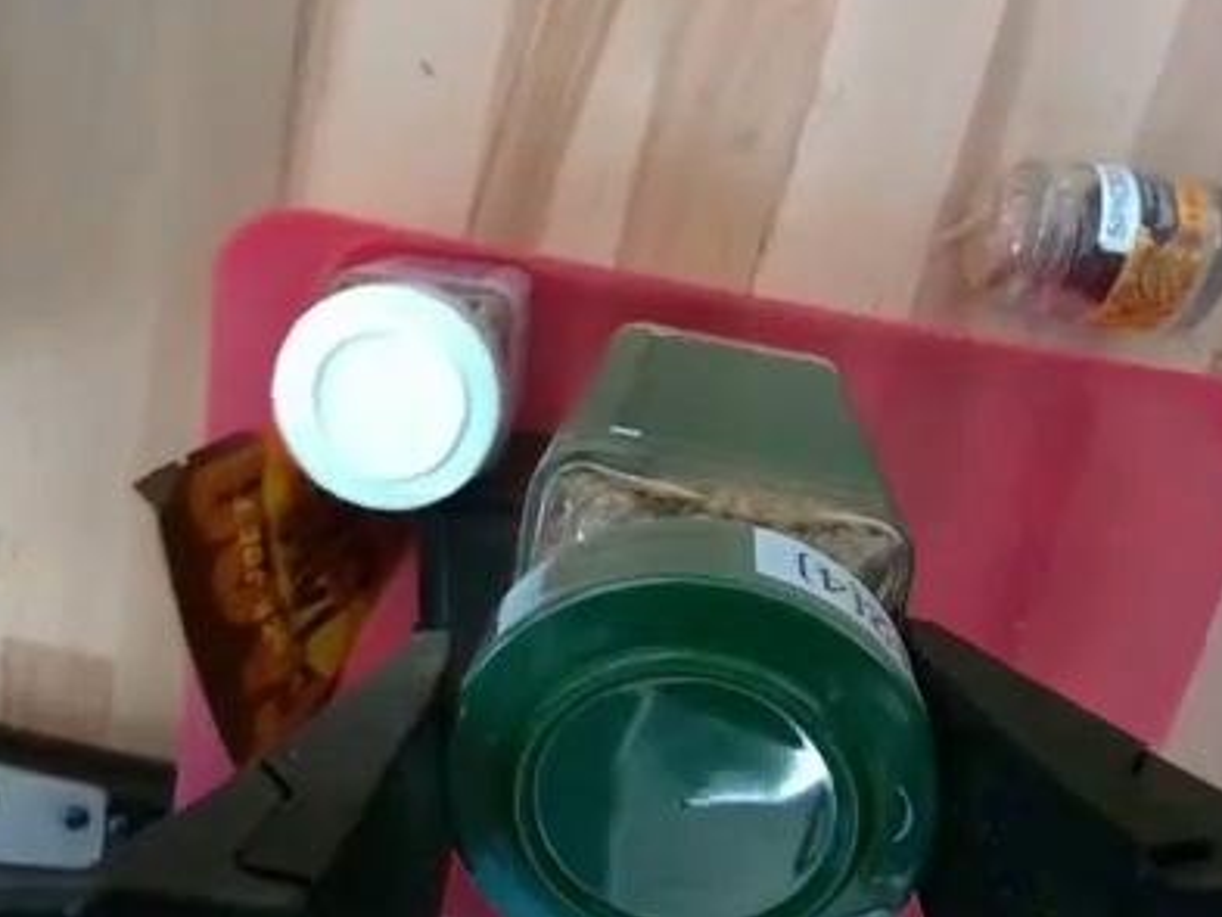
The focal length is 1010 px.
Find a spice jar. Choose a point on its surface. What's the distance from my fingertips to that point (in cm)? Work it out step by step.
Where the fingertips would meet: at (661, 670), depth ≈ 11.0 cm
Spice jar: at (1102, 240), depth ≈ 24.7 cm
Forward = object depth - fingertip depth = 24.7 - 11.0 = 13.7 cm
Right of the fingertips ≈ 12.2 cm
Down from the fingertips ≈ -8.2 cm
Total distance = √(forward² + right² + down²) = √(13.7² + 12.2² + (-8.2)²) = 20.1 cm
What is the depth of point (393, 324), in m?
0.192
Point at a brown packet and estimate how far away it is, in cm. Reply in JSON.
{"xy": [281, 557], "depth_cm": 22.6}
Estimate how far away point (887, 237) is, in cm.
28.7
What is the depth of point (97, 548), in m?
0.325
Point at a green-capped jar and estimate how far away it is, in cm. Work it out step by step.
Pixel: (694, 738)
Edges: (452, 756), (931, 756)
Size in the image = 931 - 452 = 479 px
Actual size ≈ 4.0 cm
Depth = focal length · actual size / size in the image = 1010 · 4.0 / 479 = 8.4 cm
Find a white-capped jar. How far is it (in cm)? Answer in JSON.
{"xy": [405, 349], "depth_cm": 19.3}
